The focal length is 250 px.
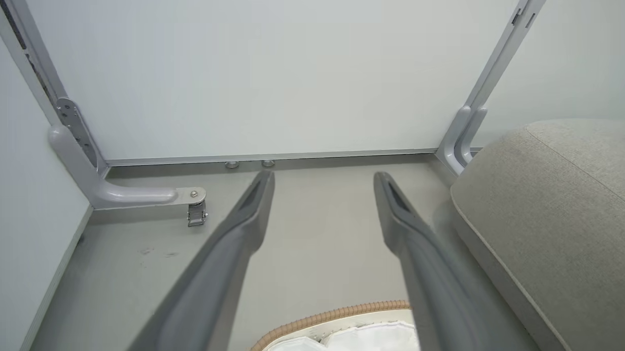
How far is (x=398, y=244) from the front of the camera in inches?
3.24

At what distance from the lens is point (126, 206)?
19.33 inches

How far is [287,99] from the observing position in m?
0.561

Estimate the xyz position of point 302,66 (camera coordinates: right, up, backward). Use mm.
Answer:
(-21, 233, -516)

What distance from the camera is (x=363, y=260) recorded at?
564 mm

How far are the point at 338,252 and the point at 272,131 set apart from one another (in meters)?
0.329

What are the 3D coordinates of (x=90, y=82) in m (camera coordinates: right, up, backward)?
(-0.413, 0.173, -0.441)

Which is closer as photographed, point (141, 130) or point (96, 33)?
point (96, 33)

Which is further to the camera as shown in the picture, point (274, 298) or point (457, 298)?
point (274, 298)

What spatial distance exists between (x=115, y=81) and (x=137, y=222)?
0.300m

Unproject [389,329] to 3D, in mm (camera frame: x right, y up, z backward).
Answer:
(115, -231, -372)

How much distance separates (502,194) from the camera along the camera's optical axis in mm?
453

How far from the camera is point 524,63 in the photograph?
63.9 centimetres

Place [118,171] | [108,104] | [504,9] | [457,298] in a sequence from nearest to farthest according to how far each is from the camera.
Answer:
[457,298]
[108,104]
[504,9]
[118,171]

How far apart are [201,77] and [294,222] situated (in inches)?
14.93

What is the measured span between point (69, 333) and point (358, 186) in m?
0.676

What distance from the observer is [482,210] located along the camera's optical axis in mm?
496

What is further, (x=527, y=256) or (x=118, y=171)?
(x=118, y=171)

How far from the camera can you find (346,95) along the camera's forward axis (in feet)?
1.936

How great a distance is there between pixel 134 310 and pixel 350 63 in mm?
635

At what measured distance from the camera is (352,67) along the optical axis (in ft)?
1.783

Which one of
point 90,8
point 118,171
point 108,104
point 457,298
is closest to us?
point 457,298

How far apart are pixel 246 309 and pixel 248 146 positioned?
363 millimetres
